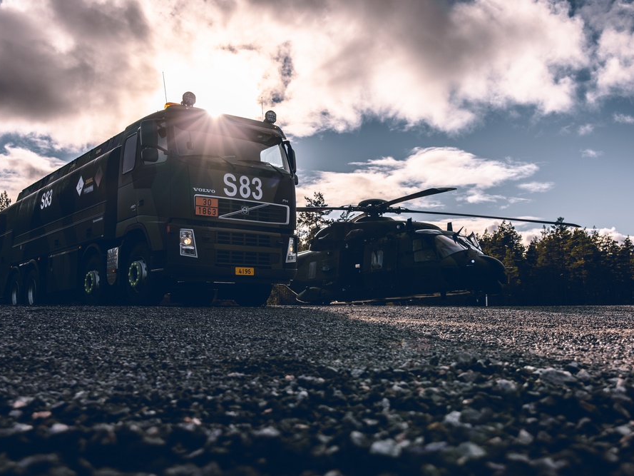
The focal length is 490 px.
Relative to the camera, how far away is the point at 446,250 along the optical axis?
1470cm

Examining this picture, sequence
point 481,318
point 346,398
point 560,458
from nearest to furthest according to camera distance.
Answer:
point 560,458 → point 346,398 → point 481,318

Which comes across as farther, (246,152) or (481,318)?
(246,152)

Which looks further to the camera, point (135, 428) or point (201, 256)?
point (201, 256)

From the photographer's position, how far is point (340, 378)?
9.83ft

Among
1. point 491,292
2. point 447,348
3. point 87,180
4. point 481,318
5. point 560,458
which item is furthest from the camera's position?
point 491,292

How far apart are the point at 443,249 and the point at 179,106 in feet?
29.1

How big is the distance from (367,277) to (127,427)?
555 inches

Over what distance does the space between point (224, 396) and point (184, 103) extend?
7.91 m

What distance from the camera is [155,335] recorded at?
4807 mm

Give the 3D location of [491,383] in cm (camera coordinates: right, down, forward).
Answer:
(99, 82, 277)

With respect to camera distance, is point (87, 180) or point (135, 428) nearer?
point (135, 428)

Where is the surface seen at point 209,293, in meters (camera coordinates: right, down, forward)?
(-2.42, 1.25, 10.92)

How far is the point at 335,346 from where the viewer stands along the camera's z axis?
416 cm

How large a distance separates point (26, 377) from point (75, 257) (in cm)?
912

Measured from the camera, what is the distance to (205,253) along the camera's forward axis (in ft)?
29.1

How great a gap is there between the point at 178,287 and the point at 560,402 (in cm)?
805

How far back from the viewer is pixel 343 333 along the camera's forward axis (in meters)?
5.07

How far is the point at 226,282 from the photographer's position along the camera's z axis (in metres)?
9.31

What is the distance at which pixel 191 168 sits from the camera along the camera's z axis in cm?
876

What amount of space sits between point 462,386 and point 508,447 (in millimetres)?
842

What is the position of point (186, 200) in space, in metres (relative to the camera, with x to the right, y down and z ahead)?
(-2.33, -0.67, 8.68)

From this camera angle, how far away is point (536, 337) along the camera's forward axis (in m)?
4.88
